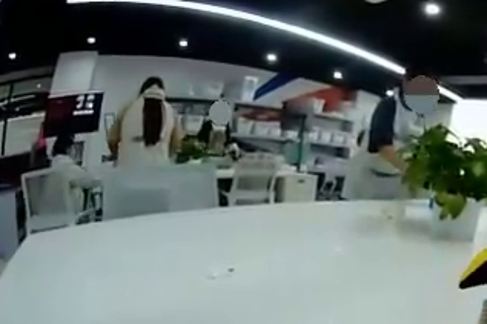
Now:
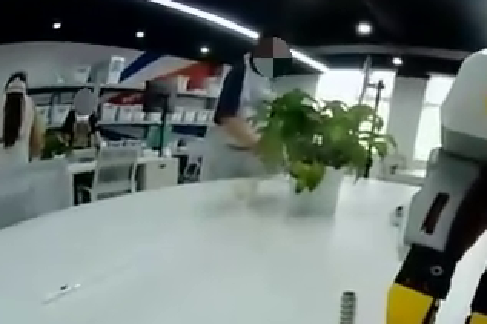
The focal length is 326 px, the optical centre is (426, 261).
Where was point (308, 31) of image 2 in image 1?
[438, 62]
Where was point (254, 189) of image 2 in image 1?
[401, 212]
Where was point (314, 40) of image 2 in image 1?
[444, 71]
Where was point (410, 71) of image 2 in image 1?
out of view
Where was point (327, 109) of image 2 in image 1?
[469, 146]
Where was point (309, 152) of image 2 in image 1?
[453, 184]
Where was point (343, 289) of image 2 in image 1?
[484, 297]
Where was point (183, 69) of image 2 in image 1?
[317, 92]
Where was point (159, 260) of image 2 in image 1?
[319, 261]
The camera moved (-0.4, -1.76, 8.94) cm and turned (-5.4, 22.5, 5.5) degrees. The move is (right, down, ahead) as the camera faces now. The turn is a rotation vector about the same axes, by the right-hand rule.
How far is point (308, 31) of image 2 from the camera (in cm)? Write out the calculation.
In image 1: (438, 62)
Lens distortion: too large to triangulate
Estimated depth: about 374.0 cm
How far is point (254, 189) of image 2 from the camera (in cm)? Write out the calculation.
In image 1: (401, 212)
Lens distortion: too large to triangulate
Estimated depth: about 77.5 cm
